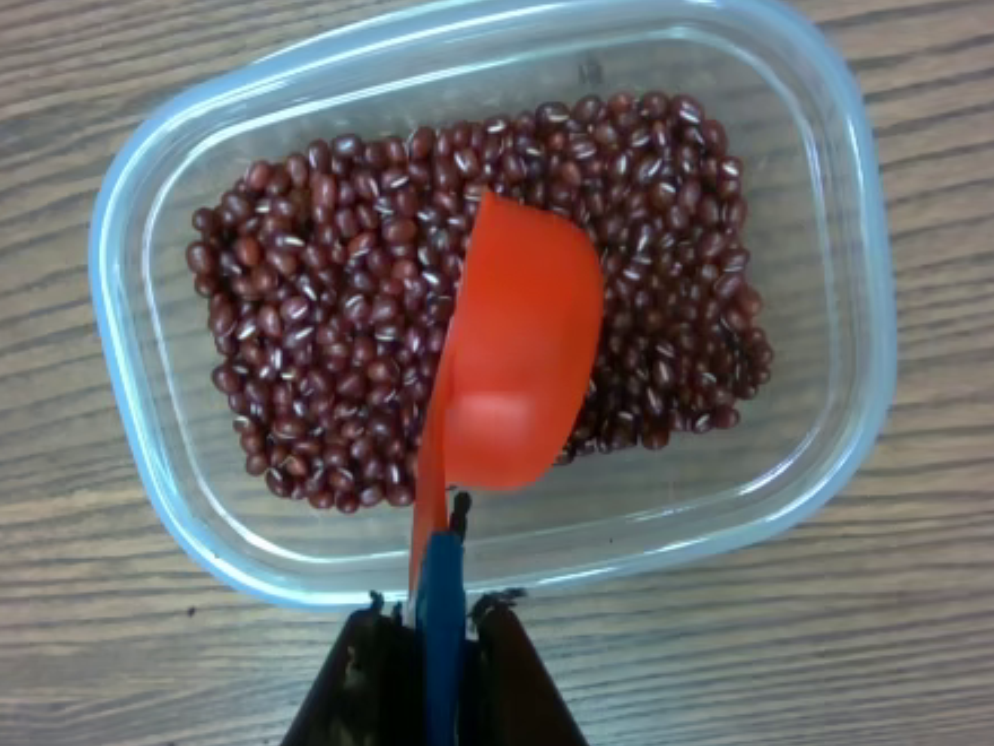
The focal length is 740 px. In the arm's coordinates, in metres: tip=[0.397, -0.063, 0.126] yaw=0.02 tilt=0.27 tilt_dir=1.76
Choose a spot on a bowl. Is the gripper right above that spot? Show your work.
Bowl: pixel (701, 28)
Going straight down, the gripper lands at: (479, 421)
Gap right in the picture ≈ 0.045 m
Gap up in the picture ≈ 0.096 m
Picture right, in the arm's axes = (cos(yaw), sin(yaw)) = (cos(0.02), sin(0.02)) = (1.000, 0.020)
Picture up, in the arm's axes = (-sin(yaw), cos(yaw)) = (-0.020, 1.000)
Move = gap right × picture right + gap up × picture up = 0.045 × (1.000, 0.020) + 0.096 × (-0.020, 1.000) = (0.043, 0.097) m
Goal = tip + move = (0.397, -0.063) + (0.043, 0.097) = (0.440, 0.034) m
Length of the move = √(0.043² + 0.097²) = 0.106 m
Lined up (within 0.02 m)? 0.106 ≥ 0.02, so no
